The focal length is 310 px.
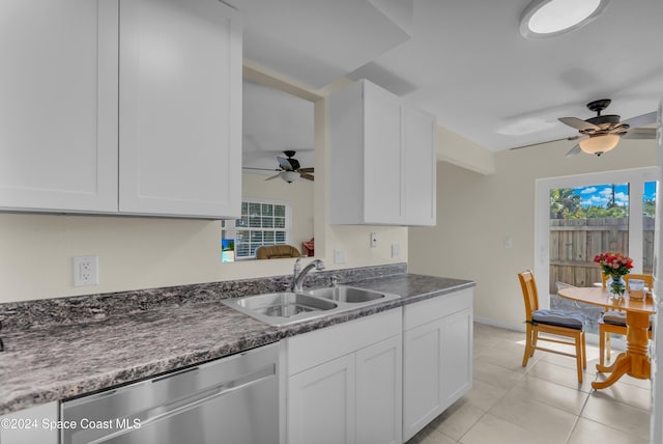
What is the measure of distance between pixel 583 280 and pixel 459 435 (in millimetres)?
2813

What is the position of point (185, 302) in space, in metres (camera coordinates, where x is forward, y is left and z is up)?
(1.57, 0.73, -0.40)

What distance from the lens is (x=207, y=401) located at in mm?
1015

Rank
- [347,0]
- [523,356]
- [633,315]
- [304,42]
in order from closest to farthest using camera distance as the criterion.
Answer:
[347,0] < [304,42] < [633,315] < [523,356]

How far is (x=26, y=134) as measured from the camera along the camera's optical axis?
987 mm

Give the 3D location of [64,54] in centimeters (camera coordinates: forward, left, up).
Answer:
(105, 89, 56)

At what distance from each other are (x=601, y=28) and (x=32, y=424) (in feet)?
9.36

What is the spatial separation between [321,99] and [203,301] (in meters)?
1.57

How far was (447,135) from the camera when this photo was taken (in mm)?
3455

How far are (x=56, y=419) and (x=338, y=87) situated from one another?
2.25 meters

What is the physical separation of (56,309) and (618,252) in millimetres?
4719

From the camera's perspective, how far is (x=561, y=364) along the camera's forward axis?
3.05m

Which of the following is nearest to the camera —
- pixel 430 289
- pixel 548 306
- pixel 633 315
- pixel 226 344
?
pixel 226 344

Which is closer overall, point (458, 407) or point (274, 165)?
point (458, 407)

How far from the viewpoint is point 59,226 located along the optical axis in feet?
4.22

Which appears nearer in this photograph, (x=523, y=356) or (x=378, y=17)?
(x=378, y=17)

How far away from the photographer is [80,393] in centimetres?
79

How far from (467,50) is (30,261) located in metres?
2.47

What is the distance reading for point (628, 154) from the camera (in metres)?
3.31

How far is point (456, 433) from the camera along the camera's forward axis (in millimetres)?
2031

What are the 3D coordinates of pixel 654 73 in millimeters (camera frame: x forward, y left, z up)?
(2188, -2249, 1036)

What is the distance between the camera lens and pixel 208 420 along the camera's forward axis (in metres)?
1.02

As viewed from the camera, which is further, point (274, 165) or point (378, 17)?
point (274, 165)
